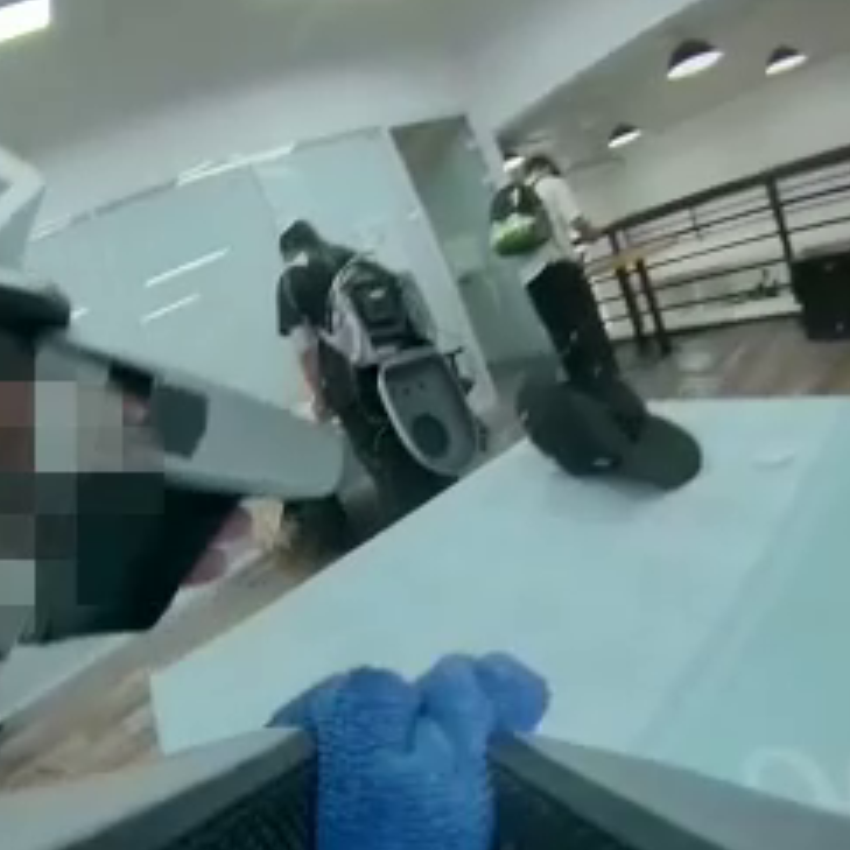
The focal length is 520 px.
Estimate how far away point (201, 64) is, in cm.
275.0
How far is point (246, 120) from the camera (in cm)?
294.7
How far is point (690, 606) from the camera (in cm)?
36.0
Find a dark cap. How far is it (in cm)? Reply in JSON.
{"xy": [599, 431], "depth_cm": 53.2}
